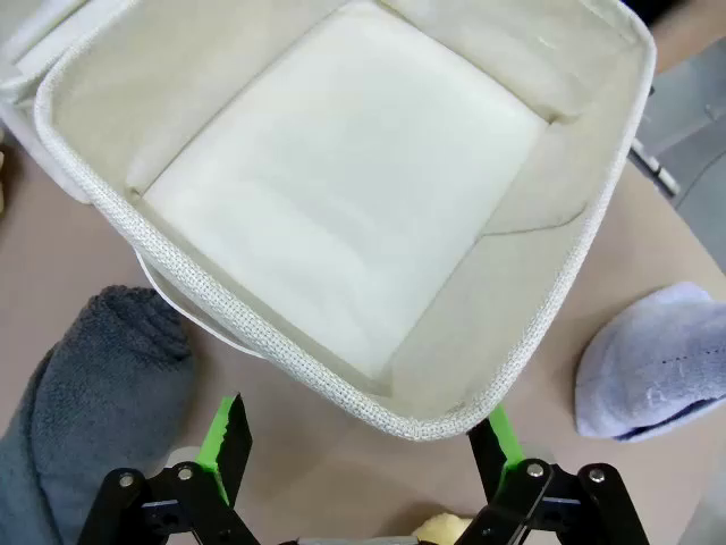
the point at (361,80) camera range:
28.6 centimetres
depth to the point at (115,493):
7.9 centimetres
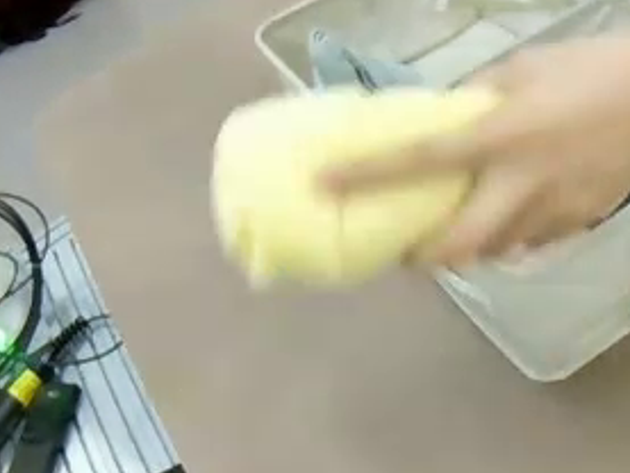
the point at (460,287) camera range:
65.8 centimetres
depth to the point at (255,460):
67.1 centimetres
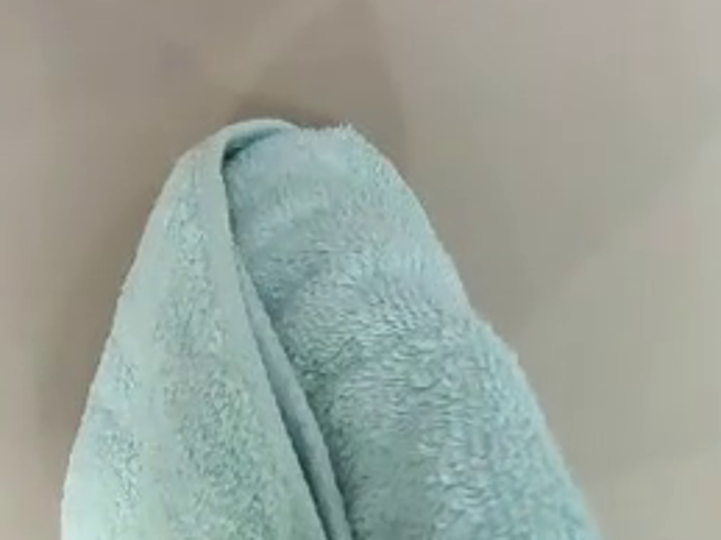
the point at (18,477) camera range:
33.1 centimetres
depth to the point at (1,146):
28.2 centimetres
